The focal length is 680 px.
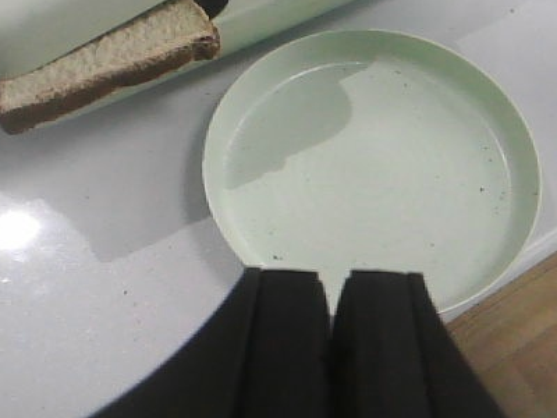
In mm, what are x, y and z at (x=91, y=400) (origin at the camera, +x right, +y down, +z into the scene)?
(-86, 88, 334)

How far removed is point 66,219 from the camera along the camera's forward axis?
0.377 meters

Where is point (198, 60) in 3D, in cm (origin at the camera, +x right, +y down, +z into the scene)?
(-4.0, -7.5, 34.5)

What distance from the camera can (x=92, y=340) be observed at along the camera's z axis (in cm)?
34.8

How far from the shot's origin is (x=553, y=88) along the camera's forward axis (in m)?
0.416

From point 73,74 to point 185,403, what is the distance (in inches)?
10.76

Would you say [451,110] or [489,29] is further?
[489,29]

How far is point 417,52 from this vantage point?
1.344 ft

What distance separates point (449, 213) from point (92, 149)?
0.204 m

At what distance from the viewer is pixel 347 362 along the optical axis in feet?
0.302

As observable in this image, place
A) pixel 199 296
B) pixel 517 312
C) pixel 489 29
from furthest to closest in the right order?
pixel 517 312 → pixel 489 29 → pixel 199 296

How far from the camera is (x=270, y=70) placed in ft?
1.318

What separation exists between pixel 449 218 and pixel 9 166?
9.61 inches

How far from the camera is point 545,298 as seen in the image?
112.6cm

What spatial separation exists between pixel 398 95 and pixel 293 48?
0.070 m

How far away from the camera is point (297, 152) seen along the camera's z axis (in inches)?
15.34

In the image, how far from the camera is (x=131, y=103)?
0.411 m

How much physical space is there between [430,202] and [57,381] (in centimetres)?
20.8

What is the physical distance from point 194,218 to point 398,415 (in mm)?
304

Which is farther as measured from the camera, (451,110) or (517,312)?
(517,312)

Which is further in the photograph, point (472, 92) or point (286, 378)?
point (472, 92)

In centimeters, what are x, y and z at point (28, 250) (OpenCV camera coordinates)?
(-12.8, 2.1, 37.0)

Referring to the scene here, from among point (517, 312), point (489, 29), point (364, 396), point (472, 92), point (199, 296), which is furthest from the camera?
point (517, 312)
